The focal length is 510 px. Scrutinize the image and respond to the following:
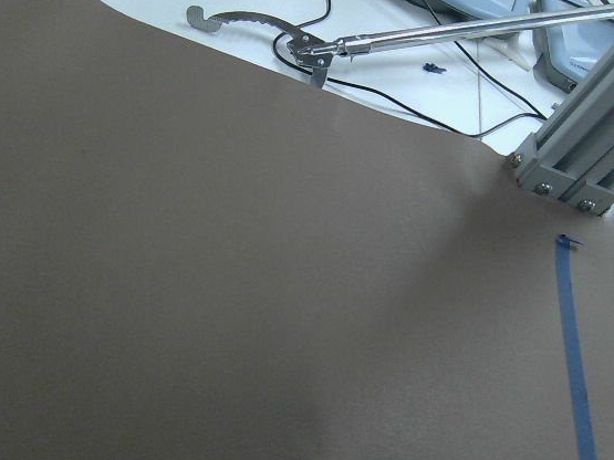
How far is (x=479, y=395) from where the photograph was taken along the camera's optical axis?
245 millimetres

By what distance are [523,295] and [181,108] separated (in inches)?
8.80

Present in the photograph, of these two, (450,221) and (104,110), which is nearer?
(104,110)

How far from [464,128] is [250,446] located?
1.423 feet

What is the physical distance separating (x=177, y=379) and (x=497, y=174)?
24.7 centimetres

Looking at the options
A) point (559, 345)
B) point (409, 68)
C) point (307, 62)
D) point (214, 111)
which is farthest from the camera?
point (409, 68)

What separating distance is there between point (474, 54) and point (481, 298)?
0.46 m

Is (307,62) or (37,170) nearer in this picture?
(37,170)

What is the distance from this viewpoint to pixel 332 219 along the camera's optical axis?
283 millimetres

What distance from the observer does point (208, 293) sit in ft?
0.78

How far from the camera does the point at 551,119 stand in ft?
1.07

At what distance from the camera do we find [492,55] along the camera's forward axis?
65.6cm

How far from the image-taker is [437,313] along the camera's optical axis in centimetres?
26.6

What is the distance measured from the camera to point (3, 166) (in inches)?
9.68

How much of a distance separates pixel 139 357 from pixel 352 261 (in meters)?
0.12

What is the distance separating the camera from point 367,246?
279 millimetres

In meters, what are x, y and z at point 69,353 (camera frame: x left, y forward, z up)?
(0.094, 0.205, -0.049)

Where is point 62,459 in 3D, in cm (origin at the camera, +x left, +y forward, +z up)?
(8.7, 18.4, -8.1)

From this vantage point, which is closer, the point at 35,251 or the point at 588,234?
the point at 35,251

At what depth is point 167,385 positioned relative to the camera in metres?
0.21

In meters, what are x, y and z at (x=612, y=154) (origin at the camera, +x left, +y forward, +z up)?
(-0.188, 0.311, 0.047)

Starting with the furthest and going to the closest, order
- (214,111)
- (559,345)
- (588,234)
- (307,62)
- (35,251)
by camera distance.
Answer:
(307,62)
(588,234)
(214,111)
(559,345)
(35,251)

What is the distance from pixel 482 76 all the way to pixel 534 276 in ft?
1.28
